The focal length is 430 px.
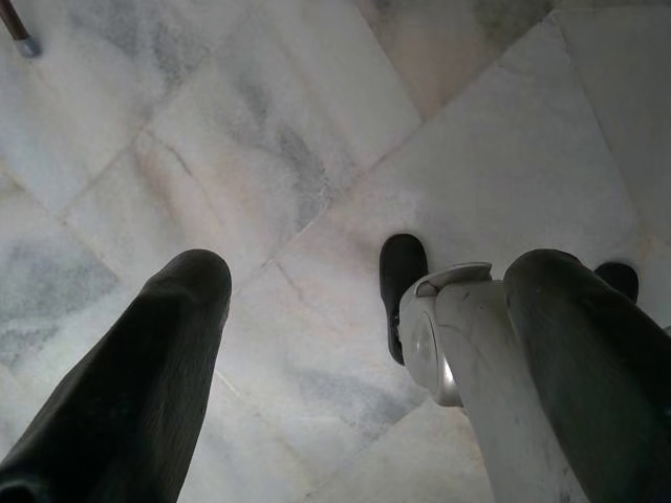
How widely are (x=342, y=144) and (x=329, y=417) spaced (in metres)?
0.412

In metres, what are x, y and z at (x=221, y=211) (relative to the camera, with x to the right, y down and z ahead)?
(-0.173, -0.060, 0.628)

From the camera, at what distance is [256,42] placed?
611 millimetres

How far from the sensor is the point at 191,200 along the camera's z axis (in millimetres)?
629

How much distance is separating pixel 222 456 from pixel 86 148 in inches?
20.38

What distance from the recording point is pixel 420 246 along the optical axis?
60.7 cm

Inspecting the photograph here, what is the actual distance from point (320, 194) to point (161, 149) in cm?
24.4

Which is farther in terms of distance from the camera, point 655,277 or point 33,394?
point 33,394

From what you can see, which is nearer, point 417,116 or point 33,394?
point 417,116

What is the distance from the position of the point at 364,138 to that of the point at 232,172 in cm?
19.9

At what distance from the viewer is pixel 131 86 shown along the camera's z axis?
616mm

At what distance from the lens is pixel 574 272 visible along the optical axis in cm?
8.8

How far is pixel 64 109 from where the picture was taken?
2.048 ft

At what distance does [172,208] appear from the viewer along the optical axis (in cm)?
63.2

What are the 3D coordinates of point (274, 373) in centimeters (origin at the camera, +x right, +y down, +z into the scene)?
(-9.9, 18.6, 64.8)

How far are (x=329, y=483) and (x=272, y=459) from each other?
0.320ft

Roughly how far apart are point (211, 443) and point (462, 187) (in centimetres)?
55.0

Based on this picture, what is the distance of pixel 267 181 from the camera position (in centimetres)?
61.9

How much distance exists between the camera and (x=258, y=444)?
0.660 metres

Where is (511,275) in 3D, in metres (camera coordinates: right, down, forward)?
(0.042, 0.006, 0.103)
